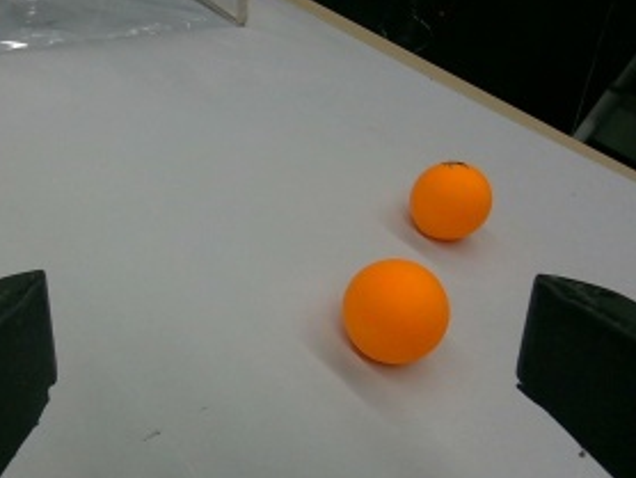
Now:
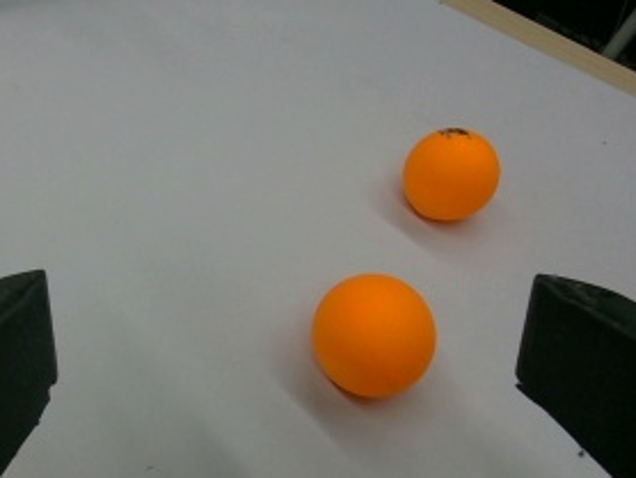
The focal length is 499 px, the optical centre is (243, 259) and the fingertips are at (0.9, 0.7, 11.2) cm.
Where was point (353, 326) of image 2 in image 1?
[381, 299]
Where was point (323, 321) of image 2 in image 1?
[354, 295]
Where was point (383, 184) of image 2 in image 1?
[391, 209]
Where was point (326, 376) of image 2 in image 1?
[353, 347]
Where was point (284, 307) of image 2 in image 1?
[313, 295]
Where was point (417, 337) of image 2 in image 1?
[436, 310]
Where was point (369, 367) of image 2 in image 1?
[395, 330]
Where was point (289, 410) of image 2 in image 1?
[321, 373]
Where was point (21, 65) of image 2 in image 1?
[79, 92]
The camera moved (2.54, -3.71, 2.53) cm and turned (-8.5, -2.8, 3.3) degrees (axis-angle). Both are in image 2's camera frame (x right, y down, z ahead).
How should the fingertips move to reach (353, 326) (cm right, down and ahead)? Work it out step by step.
Same point in image 1: (381, 299)
Lens distortion: small
Corrected for the turn = (381, 299) rotated by (8.5, 2.8, -3.3) degrees = (408, 216)
Shift in y = 216 - 326 = -110 px
Pixels from centre = 216 - 259 = -43 px
Depth = (focal length * move down - pixels from centre * move ahead) / shift = (499 * (-3.71) - (-43) * 2.53) / (-110) = (-1851.29 - (-108.79)) / (-110) = -1742.5 / (-110) = 15.8 cm
Right of the camera = (x - centre x) * depth / focal length = (353 - 243) * 15.8 / 499 = 3.5 cm
Down from the camera = (y - centre y) * depth / focal length = (326 - 259) * 15.8 / 499 = 2.1 cm
From the fingertips = (right, down, depth) - fingertips = (3.5, 2.1, 15.8) - (0.9, 0.7, 11.2) = (2.6, 1.4, 4.6) cm
Between the fingers? no
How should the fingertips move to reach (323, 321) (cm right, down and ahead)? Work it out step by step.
Same point in image 1: (354, 295)
Lens distortion: small
Corrected for the turn = (354, 295) rotated by (8.5, 2.8, -3.3) degrees = (380, 214)
Shift in y = 214 - 321 = -107 px
Pixels from centre = 214 - 259 = -45 px
Depth = (focal length * move down - pixels from centre * move ahead) / shift = (499 * (-3.71) - (-45) * 2.53) / (-107) = (-1851.29 - (-113.85)) / (-107) = -1737.44 / (-107) = 16.2 cm
Right of the camera = (x - centre x) * depth / focal length = (323 - 243) * 16.2 / 499 = 2.6 cm
Down from the camera = (y - centre y) * depth / focal length = (321 - 259) * 16.2 / 499 = 2.0 cm
From the fingertips = (right, down, depth) - fingertips = (2.6, 2.0, 16.2) - (0.9, 0.7, 11.2) = (1.7, 1.3, 5.0) cm
Between the fingers? no
